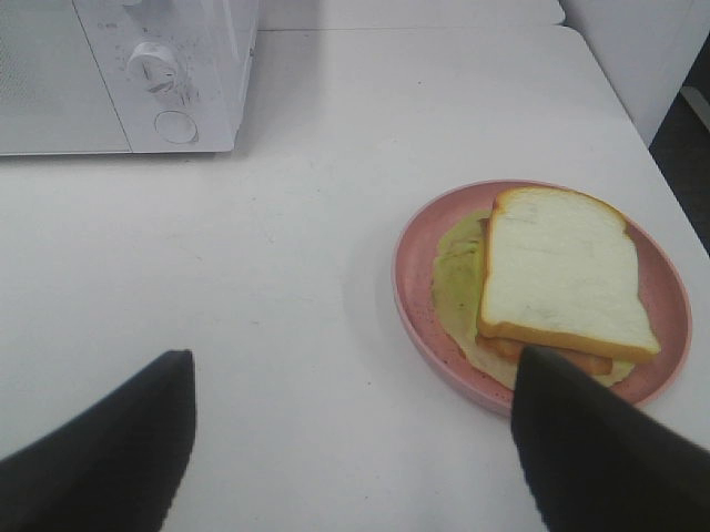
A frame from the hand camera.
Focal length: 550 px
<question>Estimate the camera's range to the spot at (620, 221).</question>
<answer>416 millimeters</answer>
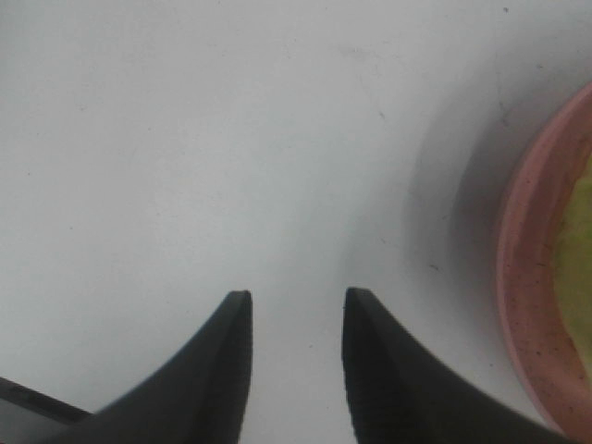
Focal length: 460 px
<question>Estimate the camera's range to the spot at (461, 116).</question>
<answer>231 millimeters</answer>
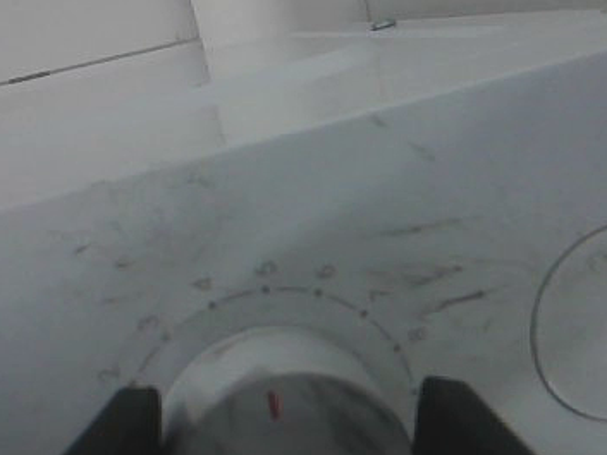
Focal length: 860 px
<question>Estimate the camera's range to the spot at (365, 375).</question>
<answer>125 millimeters</answer>
